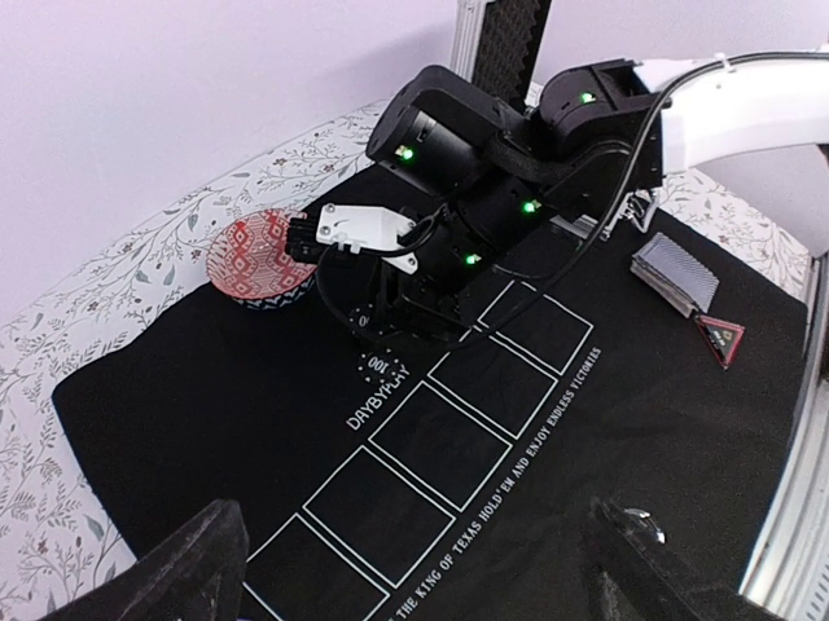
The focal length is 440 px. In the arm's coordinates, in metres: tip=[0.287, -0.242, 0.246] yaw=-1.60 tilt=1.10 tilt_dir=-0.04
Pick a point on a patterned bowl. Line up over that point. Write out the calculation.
Patterned bowl: at (251, 271)
Going straight down, the gripper lands at: (403, 573)
Error right in the picture ≈ -0.160 m
Error up in the picture ≈ 0.276 m
Picture right, in the arm's axes = (cos(yaw), sin(yaw)) = (cos(-1.60), sin(-1.60)) = (-0.029, -1.000)
Picture up, in the arm's axes = (-sin(yaw), cos(yaw)) = (1.000, -0.029)
Move = error right × picture right + error up × picture up = -0.160 × (-0.029, -1.000) + 0.276 × (1.000, -0.029) = (0.281, 0.152) m
New position = tip + move = (0.287, -0.242) + (0.281, 0.152) = (0.568, -0.090) m
Length of the move = √(0.281² + 0.152²) = 0.319 m
Lined up before the move (within 0.02 m)? 0.319 ≥ 0.02, so no
